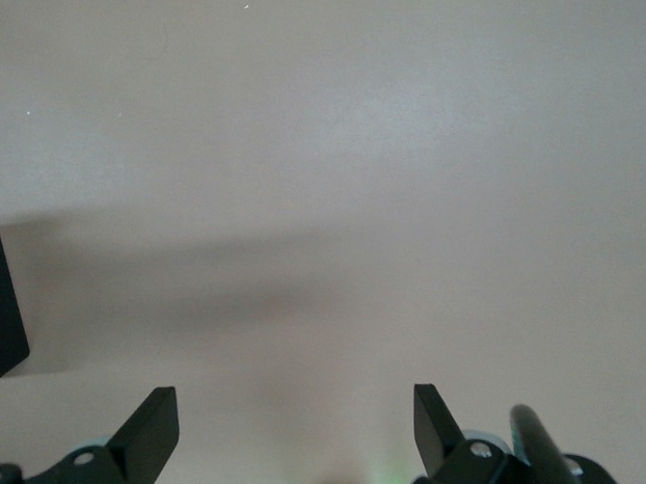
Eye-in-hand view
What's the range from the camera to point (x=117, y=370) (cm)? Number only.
67.3
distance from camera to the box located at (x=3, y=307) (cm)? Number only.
61.3
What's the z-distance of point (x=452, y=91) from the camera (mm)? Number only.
569
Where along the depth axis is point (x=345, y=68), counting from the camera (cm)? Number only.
56.9
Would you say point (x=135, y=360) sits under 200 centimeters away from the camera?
yes
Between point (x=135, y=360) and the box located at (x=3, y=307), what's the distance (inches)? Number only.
8.3
